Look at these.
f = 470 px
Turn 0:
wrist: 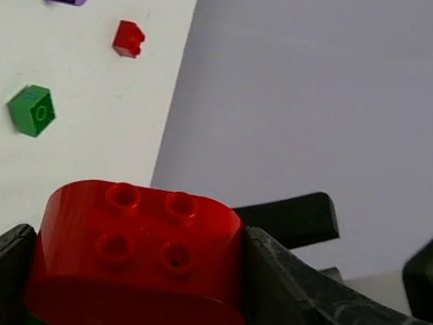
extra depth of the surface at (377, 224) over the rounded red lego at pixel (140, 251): 25.2 in
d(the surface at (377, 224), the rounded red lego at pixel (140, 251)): 27.4 in
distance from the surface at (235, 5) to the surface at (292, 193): 12.8 in
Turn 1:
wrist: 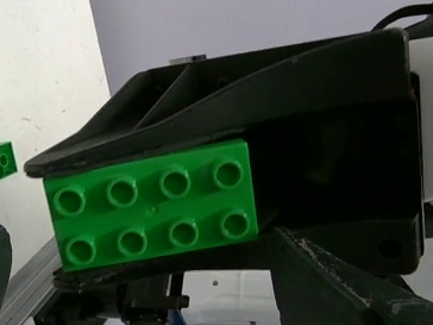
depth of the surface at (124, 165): 5.4 in
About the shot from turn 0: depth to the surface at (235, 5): 31.4 in
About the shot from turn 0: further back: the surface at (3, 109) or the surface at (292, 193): the surface at (292, 193)
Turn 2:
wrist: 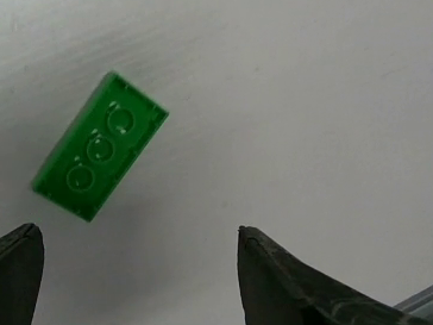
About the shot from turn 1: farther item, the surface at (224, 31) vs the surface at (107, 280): the surface at (224, 31)
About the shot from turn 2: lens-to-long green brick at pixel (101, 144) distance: 8.2 in
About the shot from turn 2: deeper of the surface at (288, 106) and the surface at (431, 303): the surface at (431, 303)
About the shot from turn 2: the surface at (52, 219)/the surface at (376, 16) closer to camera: the surface at (52, 219)
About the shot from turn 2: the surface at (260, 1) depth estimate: 9.0 in
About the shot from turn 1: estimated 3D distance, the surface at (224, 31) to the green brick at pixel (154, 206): 24.3 in
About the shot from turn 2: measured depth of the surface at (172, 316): 10.4 in
